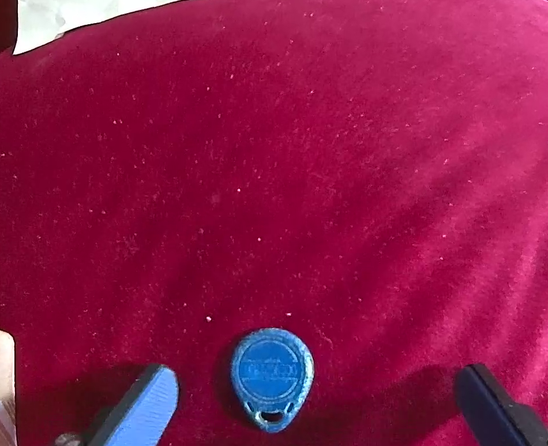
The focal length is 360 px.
Compare pixel (109, 442) with pixel (451, 396): which one is closer to the camera? pixel (109, 442)
Which of these two is further from the camera: pixel (259, 11), pixel (411, 57)? pixel (259, 11)
Camera distance of pixel (472, 365)? (in cm) Digits only. 9.1
Tell me if pixel (286, 64) is beyond 30 cm from the camera. True or false? false
How far from the camera would you say pixel (226, 263) is? (in cm) Digits only. 12.4
Based on this photo, what's the distance between pixel (451, 396) and pixel (109, 442)? (in cm) Digits only. 10.5
Using depth, how far is pixel (226, 263) from pixel (472, 365)? (in cm) Digits only. 9.0
